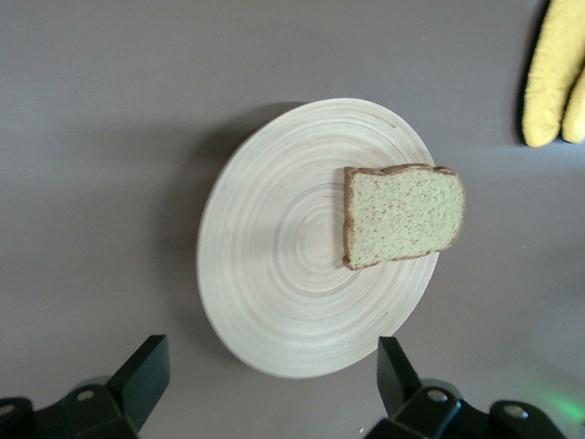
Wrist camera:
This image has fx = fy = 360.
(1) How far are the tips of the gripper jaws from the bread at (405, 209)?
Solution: 0.283 m
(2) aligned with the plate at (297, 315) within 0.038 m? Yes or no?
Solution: No
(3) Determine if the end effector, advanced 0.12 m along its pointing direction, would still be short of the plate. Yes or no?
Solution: Yes
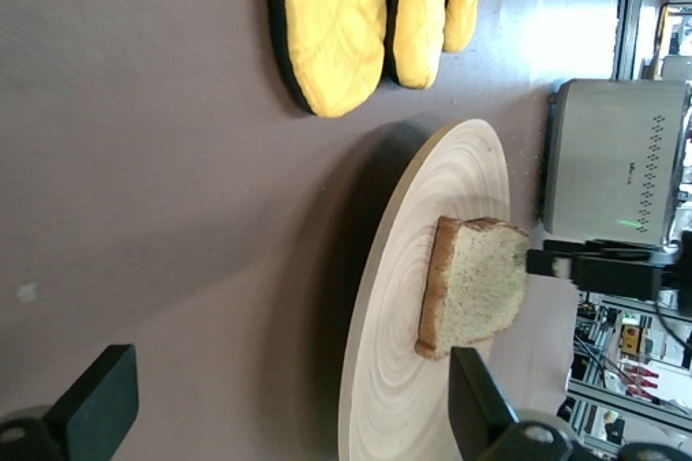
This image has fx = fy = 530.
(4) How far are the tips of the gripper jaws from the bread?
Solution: 0.318 m
